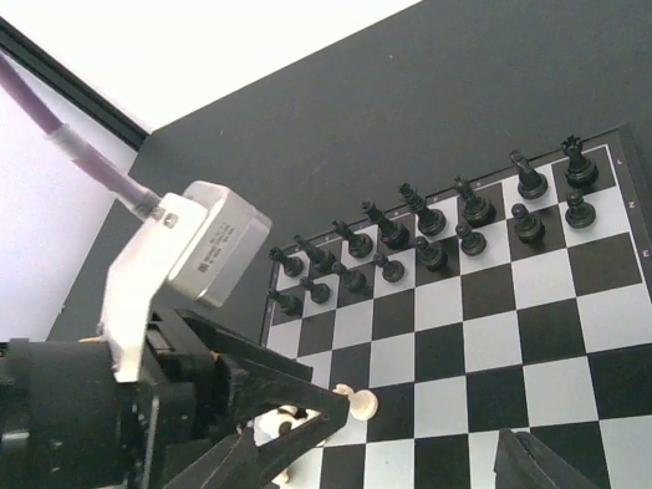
sideways alignment to the board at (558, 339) (centimeters; count right as positive): 9.4
the board distance from lens (centimeters): 24.8
